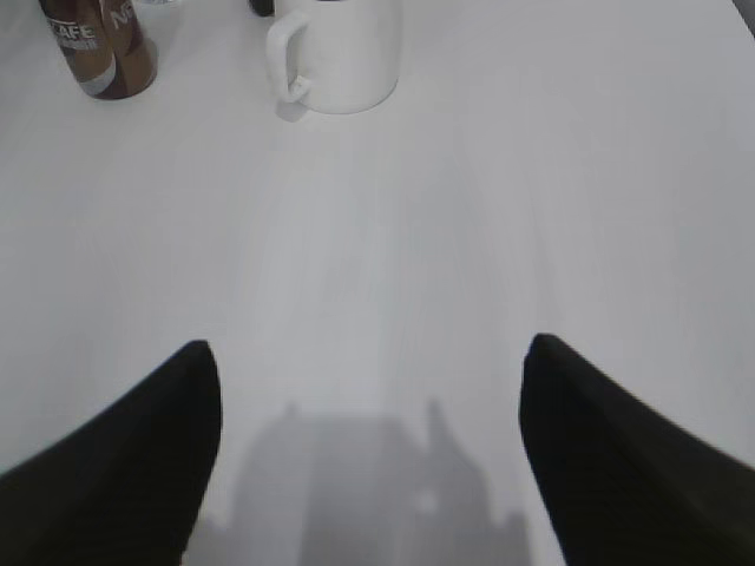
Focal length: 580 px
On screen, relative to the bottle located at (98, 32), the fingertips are lower.
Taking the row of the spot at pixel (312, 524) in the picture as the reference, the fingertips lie above it.
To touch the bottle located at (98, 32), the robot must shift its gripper 176 mm to the left, 52 mm up and 319 mm forward.
